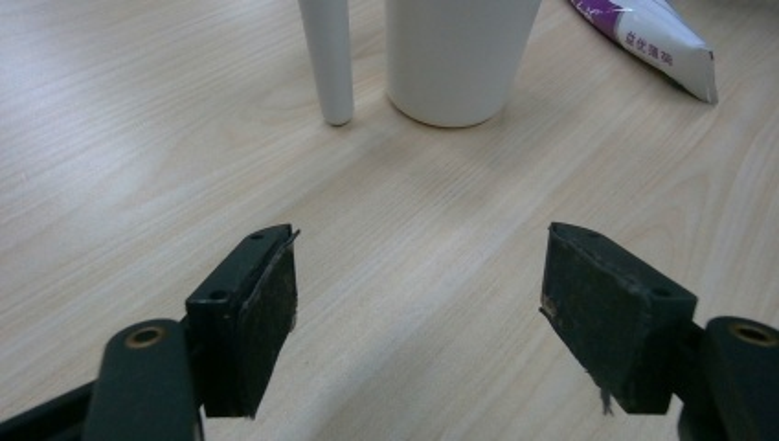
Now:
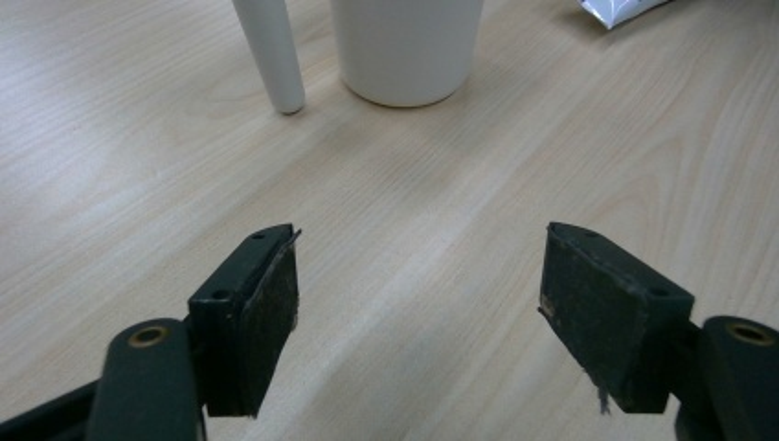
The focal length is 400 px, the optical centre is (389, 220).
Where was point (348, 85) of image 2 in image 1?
[393, 102]
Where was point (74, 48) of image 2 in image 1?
[137, 50]
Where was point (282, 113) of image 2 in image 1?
[330, 124]
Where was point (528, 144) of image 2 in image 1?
[561, 170]
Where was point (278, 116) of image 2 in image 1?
[326, 127]
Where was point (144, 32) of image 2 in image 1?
[201, 39]
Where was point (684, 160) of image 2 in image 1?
[710, 196]
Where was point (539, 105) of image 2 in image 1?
[572, 134]
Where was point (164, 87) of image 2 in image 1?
[220, 92]
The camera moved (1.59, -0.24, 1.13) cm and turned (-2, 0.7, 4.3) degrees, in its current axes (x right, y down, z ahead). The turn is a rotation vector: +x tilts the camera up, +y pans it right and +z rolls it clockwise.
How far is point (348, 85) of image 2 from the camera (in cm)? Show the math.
Match in image 1: (393, 102)
Lens distortion: small
Corrected for the turn = (393, 102) rotated by (2, -0.7, -4.3) degrees = (379, 87)
Disparity in x = 379 − 348 = 31 px
Pixels from centre = 379 − 389 = -10 px
Depth = (focal length × move right − pixels from centre × move ahead) ÷ disparity = (400 × 1.59 − (-10) × 1.13) ÷ 31 = (636 − (-11.3)) ÷ 31 = 647.3 ÷ 31 = 20.9 cm
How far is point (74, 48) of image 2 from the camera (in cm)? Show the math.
Match in image 1: (137, 50)
Lens distortion: small
Corrected for the turn = (137, 50) rotated by (2, -0.7, -4.3) degrees = (113, 52)
Disparity in x = 113 − 74 = 39 px
Pixels from centre = 113 − 389 = -276 px
Depth = (focal length × move right − pixels from centre × move ahead) ÷ disparity = (400 × 1.59 − (-276) × 1.13) ÷ 39 = (636 − (-311.88)) ÷ 39 = 947.88 ÷ 39 = 24.3 cm
